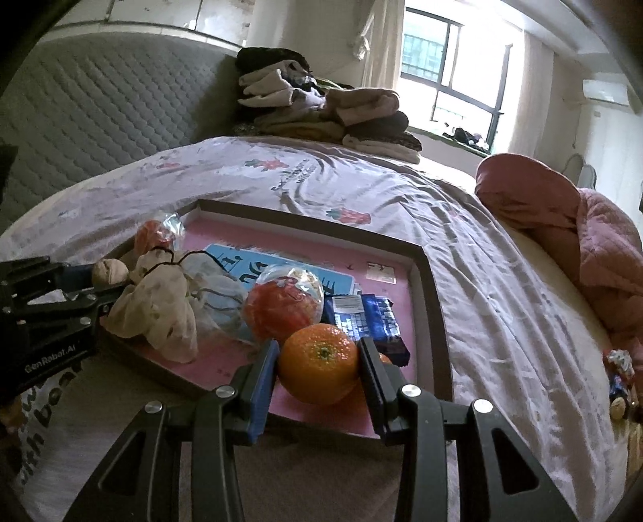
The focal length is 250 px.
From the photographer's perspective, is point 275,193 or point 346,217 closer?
point 346,217

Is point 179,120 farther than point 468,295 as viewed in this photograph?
Yes

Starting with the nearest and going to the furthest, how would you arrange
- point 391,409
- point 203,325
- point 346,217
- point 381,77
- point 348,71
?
point 391,409 → point 203,325 → point 346,217 → point 381,77 → point 348,71

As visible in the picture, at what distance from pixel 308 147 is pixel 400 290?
72.0 cm

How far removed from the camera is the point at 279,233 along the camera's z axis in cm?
29.8

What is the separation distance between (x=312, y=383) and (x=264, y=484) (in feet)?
0.223

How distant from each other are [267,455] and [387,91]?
1308mm

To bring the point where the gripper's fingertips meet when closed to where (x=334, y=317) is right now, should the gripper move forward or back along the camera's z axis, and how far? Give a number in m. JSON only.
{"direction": "forward", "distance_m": 0.035}

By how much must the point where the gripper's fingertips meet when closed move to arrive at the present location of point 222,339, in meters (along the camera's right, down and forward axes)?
(-0.068, 0.004, 0.031)

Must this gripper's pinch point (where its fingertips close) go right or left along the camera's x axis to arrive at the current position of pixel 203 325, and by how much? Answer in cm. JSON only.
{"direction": "left", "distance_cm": 7.4}

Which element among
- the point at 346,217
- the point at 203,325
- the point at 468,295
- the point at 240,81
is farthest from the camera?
the point at 240,81

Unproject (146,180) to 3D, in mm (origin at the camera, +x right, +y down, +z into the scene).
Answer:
(-385, -224, 417)

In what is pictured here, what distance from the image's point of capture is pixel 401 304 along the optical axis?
22.4cm

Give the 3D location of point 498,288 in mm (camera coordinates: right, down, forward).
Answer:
(251, 10, 278)

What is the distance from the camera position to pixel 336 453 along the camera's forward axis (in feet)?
0.370

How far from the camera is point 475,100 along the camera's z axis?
210.7cm

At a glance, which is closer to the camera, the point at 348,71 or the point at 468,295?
the point at 468,295

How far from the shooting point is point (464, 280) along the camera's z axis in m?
0.274

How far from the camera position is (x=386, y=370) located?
3.62 inches

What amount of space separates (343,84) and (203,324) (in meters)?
2.810

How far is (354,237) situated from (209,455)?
26.6 cm

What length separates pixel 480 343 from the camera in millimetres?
194

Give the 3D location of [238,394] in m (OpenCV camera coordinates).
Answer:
(-0.028, 0.040, 0.077)

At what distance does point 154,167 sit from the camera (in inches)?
19.12

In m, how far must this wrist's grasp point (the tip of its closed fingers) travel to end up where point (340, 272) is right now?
0.134

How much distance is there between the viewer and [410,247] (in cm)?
27.4

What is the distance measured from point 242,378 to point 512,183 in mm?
838
